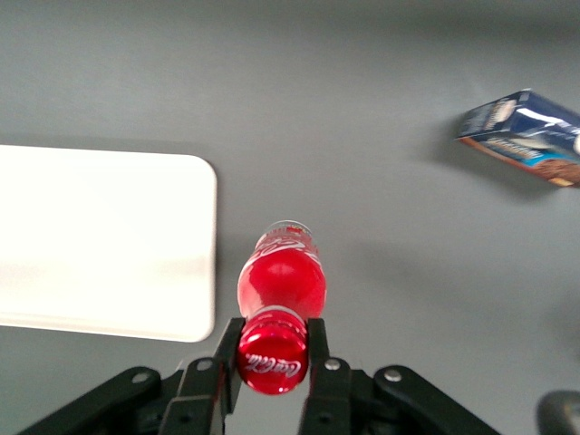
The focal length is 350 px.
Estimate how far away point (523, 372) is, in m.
0.49
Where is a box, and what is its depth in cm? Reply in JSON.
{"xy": [522, 129], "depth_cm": 33.3}
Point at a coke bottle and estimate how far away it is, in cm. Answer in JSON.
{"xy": [283, 283], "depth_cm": 17.9}
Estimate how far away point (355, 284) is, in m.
0.49
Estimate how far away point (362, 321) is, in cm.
49.6
